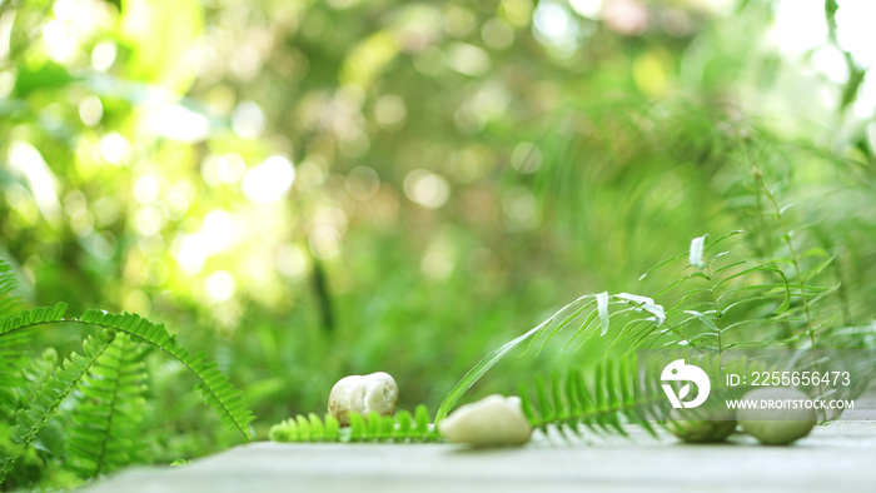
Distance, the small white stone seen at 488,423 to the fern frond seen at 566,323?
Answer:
about 12 centimeters
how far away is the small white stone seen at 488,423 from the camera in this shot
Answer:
about 61 centimeters
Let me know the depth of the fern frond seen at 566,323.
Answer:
about 70 centimeters
